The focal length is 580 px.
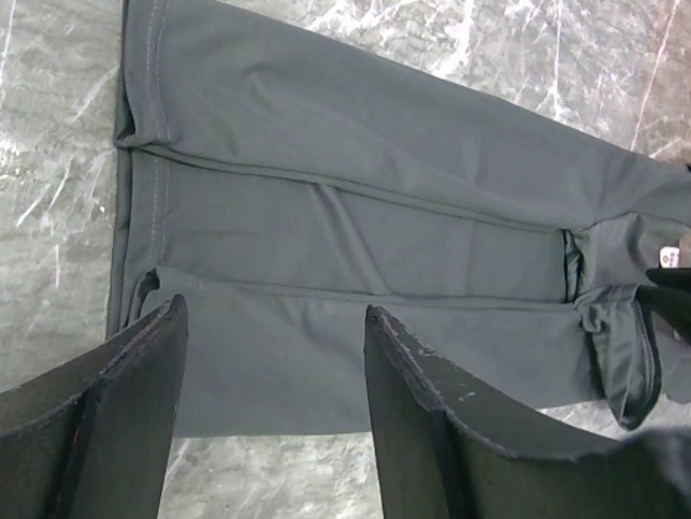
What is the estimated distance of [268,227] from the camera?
328 mm

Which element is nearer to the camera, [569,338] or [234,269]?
[234,269]

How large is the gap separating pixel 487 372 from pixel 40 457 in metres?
0.412

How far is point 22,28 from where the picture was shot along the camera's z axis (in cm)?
24.9

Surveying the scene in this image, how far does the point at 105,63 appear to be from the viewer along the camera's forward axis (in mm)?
272

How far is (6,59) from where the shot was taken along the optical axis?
246 millimetres

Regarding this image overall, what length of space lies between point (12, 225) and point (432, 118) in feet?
0.891

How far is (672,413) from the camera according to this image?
0.637 m

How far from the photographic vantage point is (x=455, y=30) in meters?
0.415

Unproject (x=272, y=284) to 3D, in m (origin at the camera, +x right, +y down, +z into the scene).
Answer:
(-0.042, 0.014, 0.331)

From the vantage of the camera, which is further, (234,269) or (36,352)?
(234,269)

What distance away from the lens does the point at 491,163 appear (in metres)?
0.438

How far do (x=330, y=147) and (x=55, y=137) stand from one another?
0.504 feet

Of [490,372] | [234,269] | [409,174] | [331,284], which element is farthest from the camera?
[490,372]

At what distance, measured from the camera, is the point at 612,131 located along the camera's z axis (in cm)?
54.2

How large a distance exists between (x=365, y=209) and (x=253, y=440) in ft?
0.513

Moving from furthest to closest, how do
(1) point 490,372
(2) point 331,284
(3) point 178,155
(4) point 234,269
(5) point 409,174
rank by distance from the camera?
(1) point 490,372 → (5) point 409,174 → (2) point 331,284 → (4) point 234,269 → (3) point 178,155

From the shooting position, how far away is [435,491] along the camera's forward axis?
7.6 centimetres

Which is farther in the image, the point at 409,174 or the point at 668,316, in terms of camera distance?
the point at 668,316

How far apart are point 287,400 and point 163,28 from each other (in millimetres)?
215

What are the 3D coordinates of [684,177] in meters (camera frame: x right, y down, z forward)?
(0.315, -0.077, 0.558)

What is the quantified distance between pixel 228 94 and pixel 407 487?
254 mm

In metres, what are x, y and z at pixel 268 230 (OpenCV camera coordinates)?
(-0.045, -0.017, 0.328)
